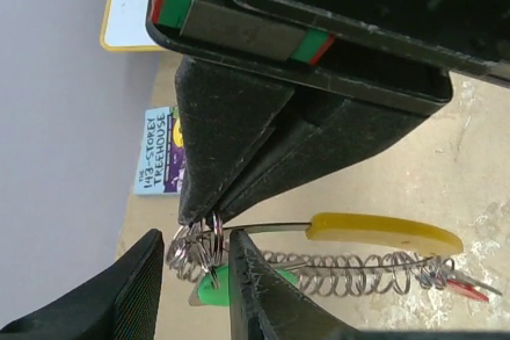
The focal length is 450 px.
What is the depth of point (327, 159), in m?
0.106
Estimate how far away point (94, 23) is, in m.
0.684
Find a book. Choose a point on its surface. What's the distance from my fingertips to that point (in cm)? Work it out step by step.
Where the fingertips would meet: pixel (196, 242), depth ≈ 14.8 cm
Book: pixel (160, 173), depth ≈ 63.3 cm
Ahead = object depth - fingertip depth = 63.3 - 14.8 = 48.5 cm
Right of the fingertips ≈ -7.7 cm
Down from the fingertips ≈ -1.5 cm
Distance = √(ahead² + right² + down²) = √(48.5² + (-7.7)² + (-1.5)²) = 49.1 cm
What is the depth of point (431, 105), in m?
0.086
